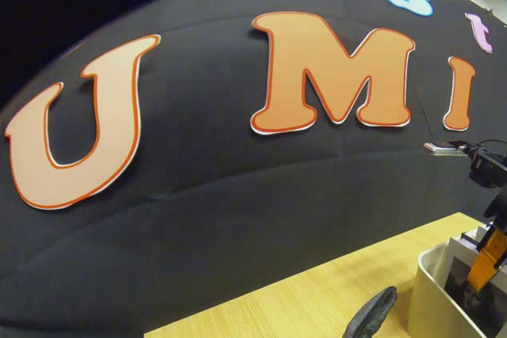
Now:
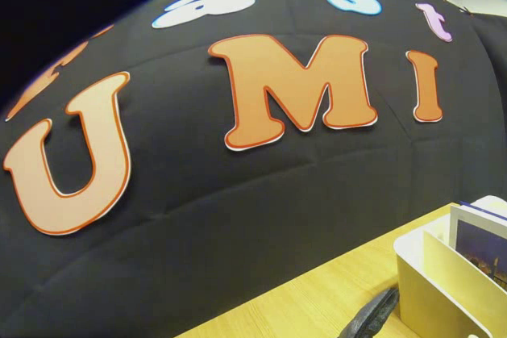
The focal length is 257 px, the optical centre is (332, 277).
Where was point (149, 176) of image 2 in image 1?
[160, 151]
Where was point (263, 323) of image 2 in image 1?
[262, 321]
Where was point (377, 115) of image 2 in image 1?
[410, 117]
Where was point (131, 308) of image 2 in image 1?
[121, 294]
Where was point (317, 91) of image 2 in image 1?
[357, 83]
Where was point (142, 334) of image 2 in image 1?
[129, 321]
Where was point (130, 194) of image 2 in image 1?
[134, 170]
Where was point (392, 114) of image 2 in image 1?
[423, 118]
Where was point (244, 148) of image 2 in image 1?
[270, 132]
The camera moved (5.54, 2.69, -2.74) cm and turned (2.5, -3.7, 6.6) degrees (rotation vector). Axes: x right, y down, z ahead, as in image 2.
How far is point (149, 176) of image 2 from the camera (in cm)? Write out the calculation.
Same point in image 1: (160, 151)
Lens distortion: too large to triangulate
Depth by eye ≈ 33.8 cm
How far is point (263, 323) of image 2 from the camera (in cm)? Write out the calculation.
Same point in image 1: (262, 321)
Lens distortion: too large to triangulate
Depth by eye ≈ 58.5 cm
